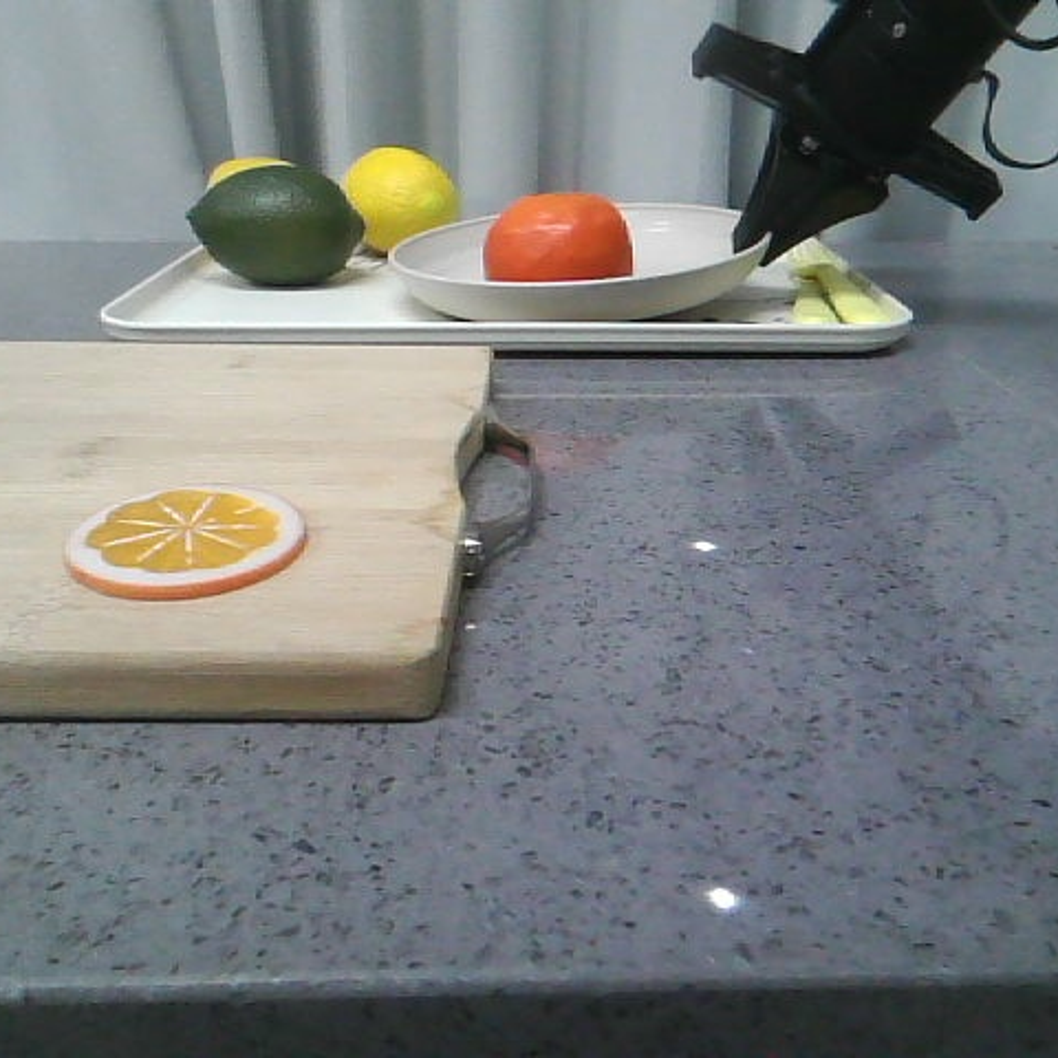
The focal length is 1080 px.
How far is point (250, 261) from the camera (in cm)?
57.9
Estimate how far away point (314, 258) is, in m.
0.583
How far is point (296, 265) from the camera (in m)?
0.581
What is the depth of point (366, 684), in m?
0.227
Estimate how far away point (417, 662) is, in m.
0.228
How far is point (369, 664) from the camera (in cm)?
22.7
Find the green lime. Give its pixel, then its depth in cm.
(256, 228), 57.2 cm
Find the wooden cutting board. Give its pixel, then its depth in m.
(122, 578), 0.248 m
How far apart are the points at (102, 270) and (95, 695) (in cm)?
60.7
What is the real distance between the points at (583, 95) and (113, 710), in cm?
66.4
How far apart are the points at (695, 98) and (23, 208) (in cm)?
46.8
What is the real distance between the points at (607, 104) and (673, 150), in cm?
6.2
